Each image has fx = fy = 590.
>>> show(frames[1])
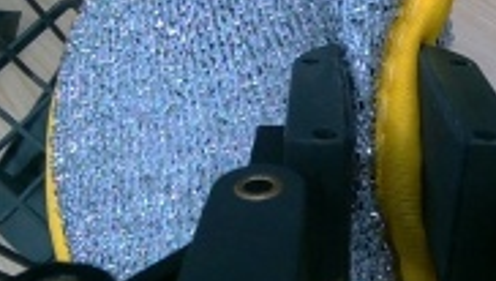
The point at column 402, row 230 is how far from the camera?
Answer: about 0.094 metres
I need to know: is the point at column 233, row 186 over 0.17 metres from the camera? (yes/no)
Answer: no
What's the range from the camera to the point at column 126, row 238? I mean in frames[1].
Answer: about 0.137 metres
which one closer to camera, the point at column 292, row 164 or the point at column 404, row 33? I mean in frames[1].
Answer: the point at column 292, row 164
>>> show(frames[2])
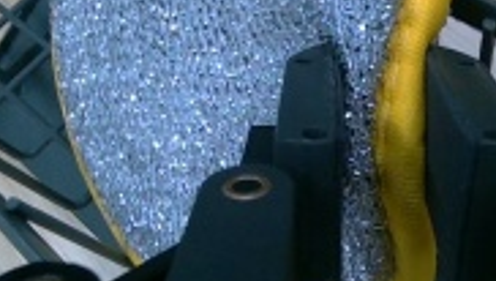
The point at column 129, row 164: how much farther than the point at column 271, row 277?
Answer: about 0.075 metres
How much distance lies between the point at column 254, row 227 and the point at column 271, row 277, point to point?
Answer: about 0.008 metres
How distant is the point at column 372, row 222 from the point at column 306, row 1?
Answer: about 0.038 metres
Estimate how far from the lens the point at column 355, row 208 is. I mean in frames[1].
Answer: about 0.095 metres
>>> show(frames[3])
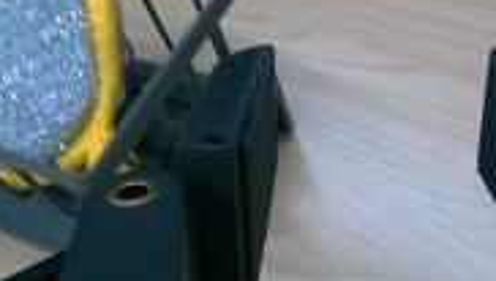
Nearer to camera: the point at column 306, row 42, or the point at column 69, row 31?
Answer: the point at column 69, row 31
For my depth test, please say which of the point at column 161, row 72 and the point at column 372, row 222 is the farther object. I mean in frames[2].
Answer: the point at column 161, row 72
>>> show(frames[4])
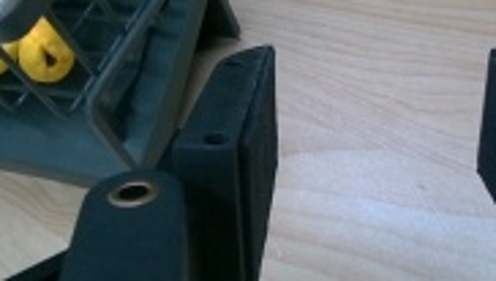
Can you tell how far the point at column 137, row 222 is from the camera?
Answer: about 0.070 metres
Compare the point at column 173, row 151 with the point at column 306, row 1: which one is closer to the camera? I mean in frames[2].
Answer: the point at column 306, row 1
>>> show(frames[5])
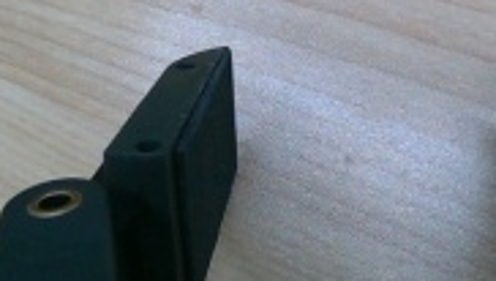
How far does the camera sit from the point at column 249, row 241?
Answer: about 0.105 metres
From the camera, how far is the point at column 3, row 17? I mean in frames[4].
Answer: about 0.178 metres
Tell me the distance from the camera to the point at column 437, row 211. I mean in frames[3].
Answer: about 0.246 metres
